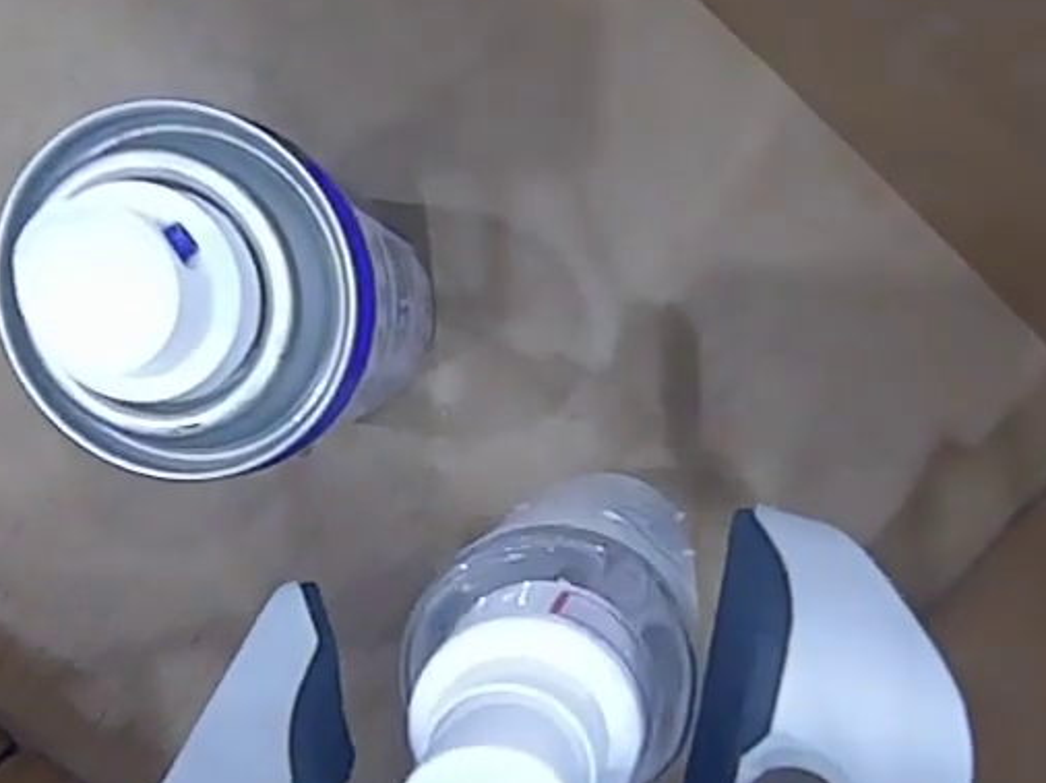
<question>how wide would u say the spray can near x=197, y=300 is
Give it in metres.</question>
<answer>0.048 metres.</answer>
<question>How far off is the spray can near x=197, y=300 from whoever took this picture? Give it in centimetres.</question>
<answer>10.6 centimetres.</answer>
